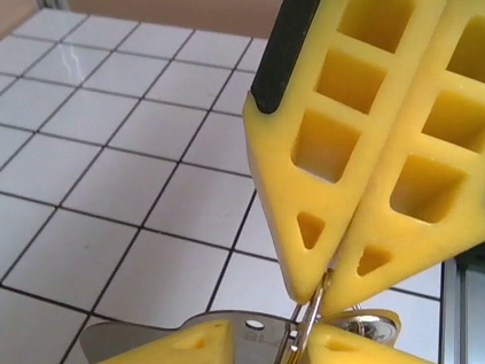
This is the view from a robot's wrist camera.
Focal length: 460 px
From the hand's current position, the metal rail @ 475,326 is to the right.
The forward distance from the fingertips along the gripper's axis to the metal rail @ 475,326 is 0.223m.
